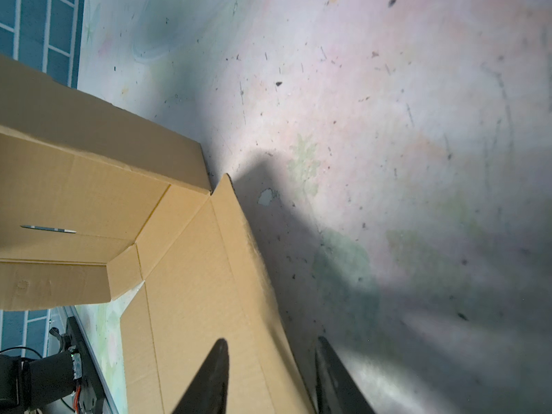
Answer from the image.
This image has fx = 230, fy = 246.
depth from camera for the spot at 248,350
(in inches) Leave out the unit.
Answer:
5
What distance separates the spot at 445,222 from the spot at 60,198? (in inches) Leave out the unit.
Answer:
9
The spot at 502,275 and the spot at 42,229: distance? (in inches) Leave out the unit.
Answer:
11
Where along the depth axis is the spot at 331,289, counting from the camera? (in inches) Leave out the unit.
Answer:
5
